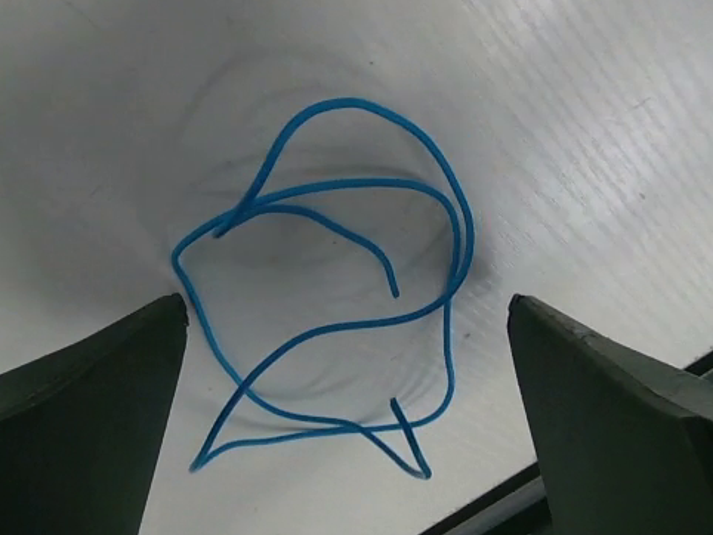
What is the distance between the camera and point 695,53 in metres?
0.12

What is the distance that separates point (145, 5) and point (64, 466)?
0.08 m

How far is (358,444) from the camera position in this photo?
0.638 ft

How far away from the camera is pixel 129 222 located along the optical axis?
13.5 centimetres

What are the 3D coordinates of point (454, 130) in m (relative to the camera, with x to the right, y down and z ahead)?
(0.022, -0.031, 0.130)

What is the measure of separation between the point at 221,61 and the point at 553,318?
0.288 feet

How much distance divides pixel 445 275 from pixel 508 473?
9.9cm

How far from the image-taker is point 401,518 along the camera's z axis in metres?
0.22

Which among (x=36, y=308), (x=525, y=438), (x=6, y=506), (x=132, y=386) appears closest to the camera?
(x=6, y=506)

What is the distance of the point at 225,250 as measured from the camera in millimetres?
143

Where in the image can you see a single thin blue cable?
[335, 269]

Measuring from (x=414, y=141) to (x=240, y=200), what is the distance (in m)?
0.04

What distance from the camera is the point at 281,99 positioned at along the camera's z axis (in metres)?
0.12

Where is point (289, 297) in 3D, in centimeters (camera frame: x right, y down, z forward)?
(-1.8, 0.8, 15.4)

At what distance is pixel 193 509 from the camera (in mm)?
207

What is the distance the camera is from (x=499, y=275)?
15.7cm

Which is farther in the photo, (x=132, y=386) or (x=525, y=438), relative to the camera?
(x=525, y=438)

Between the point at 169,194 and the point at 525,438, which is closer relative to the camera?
the point at 169,194
